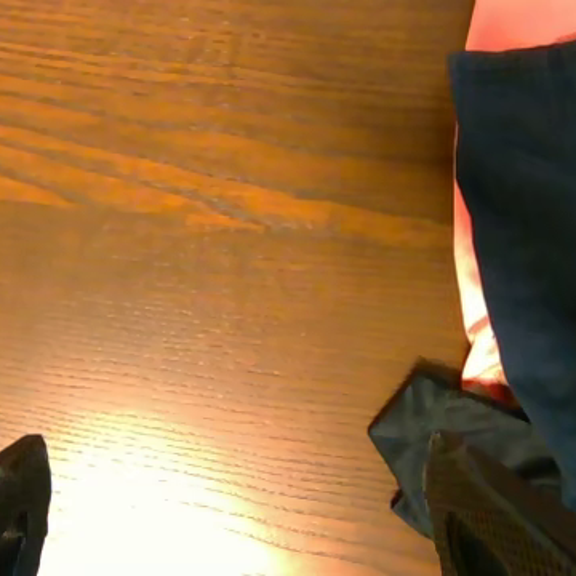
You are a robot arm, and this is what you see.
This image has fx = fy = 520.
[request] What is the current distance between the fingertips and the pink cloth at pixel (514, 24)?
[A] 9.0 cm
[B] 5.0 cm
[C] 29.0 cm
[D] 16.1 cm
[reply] [C]
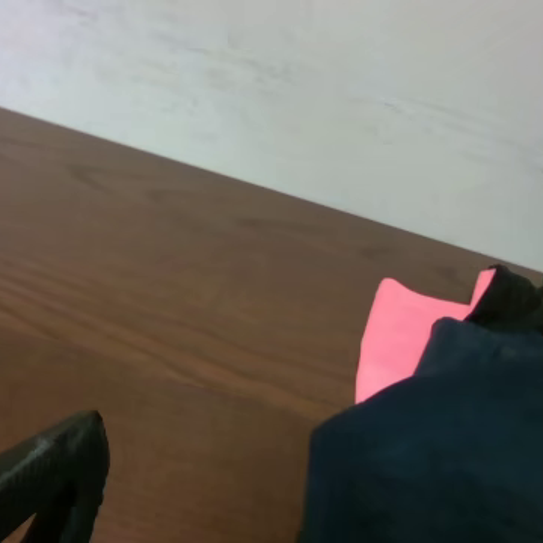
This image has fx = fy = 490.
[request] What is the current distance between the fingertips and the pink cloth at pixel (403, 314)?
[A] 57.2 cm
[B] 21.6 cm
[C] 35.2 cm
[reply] [C]
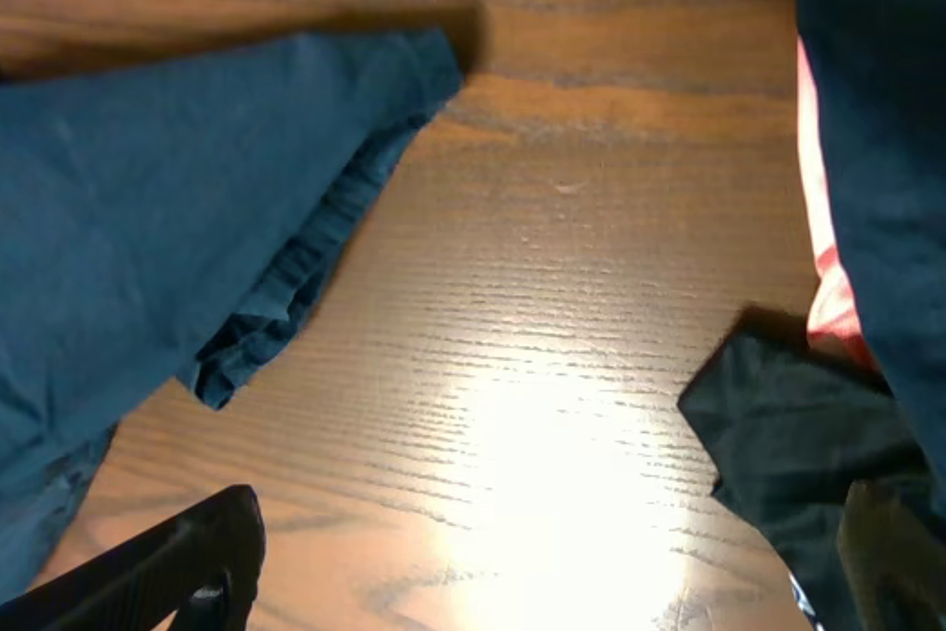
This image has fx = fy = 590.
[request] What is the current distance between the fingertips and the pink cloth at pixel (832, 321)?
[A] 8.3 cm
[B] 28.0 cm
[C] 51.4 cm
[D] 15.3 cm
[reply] [D]
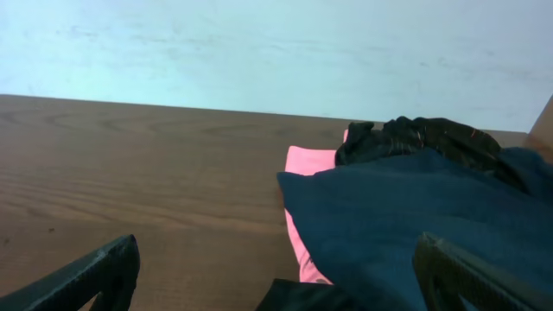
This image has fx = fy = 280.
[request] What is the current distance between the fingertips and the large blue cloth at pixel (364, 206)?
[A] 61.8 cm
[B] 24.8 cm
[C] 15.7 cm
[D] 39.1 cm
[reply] [B]
